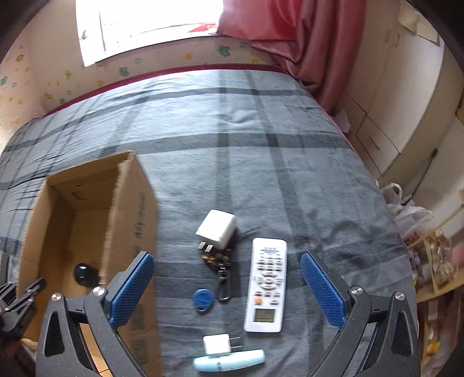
Would the white charger seen at 216,229 make it through a 2 cm-wide passage?

No.

Next: the box seen at 95,211 or the white remote control, which is closer to the camera?

The white remote control.

For the log: distance between the white charger seen at 216,229 and the white remote control seen at 268,271? No need to be exact.

9 cm.

What depth does the camera see the white charger seen at 216,229 at? No need to be exact.

25 cm.

